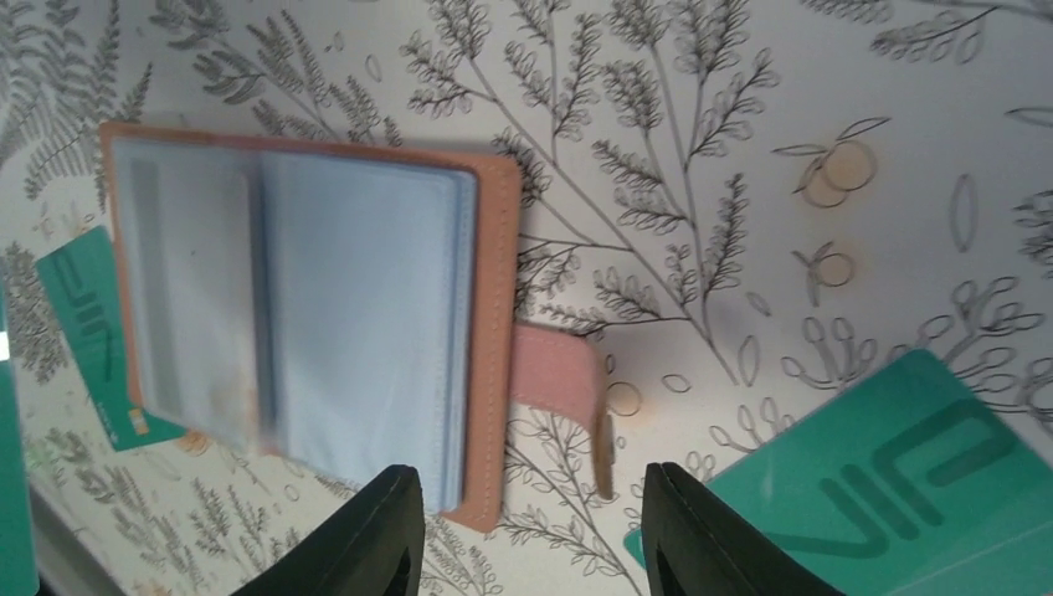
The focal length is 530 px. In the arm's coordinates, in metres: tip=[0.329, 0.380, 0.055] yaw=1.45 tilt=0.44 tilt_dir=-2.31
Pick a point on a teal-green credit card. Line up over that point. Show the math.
Teal-green credit card: at (897, 491)
Where the gripper would land: (603, 406)
Gap right in the image ≈ 0.065 m
Gap up in the image ≈ -0.010 m
Image right, in the arm's axes = (cos(yaw), sin(yaw)) = (cos(1.45), sin(1.45)) = (0.121, 0.993)
Image up, in the arm's axes = (-sin(yaw), cos(yaw)) = (-0.993, 0.121)
Move = gap right × image right + gap up × image up = 0.065 × (0.121, 0.993) + (-0.010) × (-0.993, 0.121) = (0.018, 0.063) m
New position = tip + move = (0.329, 0.380) + (0.018, 0.063) = (0.347, 0.443) m
Distance to move = √(0.018² + 0.063²) = 0.066 m
Lined up to begin with (within 0.02 m)? 0.066 ≥ 0.02, so no
